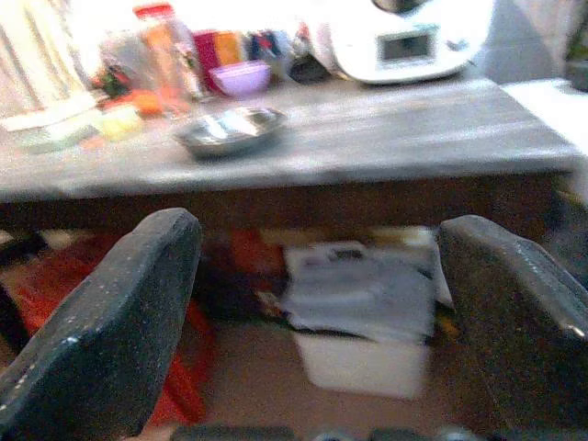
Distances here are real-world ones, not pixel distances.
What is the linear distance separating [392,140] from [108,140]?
0.57 meters

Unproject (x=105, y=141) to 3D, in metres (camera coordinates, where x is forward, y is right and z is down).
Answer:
(0.721, -0.366, -0.143)

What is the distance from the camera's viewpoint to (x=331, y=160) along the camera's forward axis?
1.376 feet

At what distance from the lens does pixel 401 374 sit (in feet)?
2.89

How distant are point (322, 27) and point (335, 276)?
24.49 inches

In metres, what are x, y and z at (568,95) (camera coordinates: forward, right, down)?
(0.517, 0.382, -0.168)

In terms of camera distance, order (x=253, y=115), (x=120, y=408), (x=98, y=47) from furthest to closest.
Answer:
1. (x=98, y=47)
2. (x=253, y=115)
3. (x=120, y=408)

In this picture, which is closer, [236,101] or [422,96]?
[422,96]

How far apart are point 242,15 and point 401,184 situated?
2.823 feet

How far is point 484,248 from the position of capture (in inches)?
3.17

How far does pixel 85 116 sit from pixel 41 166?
25.5cm

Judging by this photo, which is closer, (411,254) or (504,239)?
(504,239)

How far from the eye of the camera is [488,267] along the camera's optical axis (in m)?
0.08

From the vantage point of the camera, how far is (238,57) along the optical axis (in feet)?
3.28

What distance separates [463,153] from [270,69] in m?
0.74

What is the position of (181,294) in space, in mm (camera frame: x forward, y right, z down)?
(85, -26, 18)

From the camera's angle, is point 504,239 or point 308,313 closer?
point 504,239

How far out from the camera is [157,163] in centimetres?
52.6

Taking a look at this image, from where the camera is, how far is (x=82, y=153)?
2.185 ft

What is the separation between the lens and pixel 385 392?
0.93m

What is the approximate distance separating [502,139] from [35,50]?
136.0 cm

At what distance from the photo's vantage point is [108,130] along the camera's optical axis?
72.7 centimetres

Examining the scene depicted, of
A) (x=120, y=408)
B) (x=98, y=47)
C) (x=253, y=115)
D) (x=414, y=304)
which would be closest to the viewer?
(x=120, y=408)
